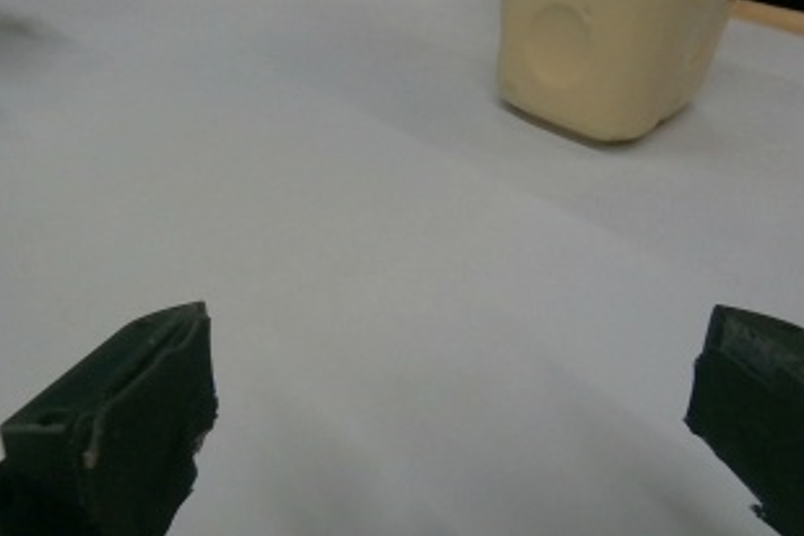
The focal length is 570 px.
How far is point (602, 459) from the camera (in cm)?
15.7
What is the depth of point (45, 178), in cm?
26.3
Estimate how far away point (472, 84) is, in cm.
30.7
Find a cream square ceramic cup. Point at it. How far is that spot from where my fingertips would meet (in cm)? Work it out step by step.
Where the fingertips would meet: pixel (438, 344), depth ≈ 11.2 cm
Cream square ceramic cup: pixel (604, 48), depth ≈ 22.6 cm
Ahead = object depth - fingertip depth = 22.6 - 11.2 = 11.4 cm
Right of the fingertips ≈ 7.6 cm
Down from the fingertips ≈ -11.1 cm
Straight-line distance = sqrt(ahead^2 + right^2 + down^2) = sqrt(11.4^2 + 7.6^2 + (-11.1)^2) = 17.6 cm
